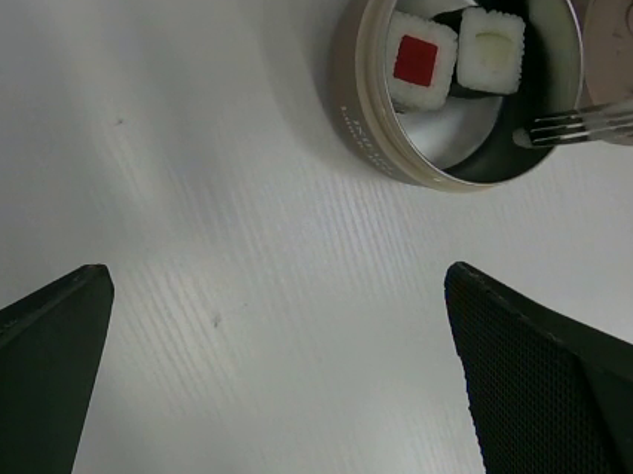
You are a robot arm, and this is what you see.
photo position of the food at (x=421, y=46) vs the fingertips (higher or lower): higher
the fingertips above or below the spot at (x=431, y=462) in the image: above
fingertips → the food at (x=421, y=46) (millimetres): 166
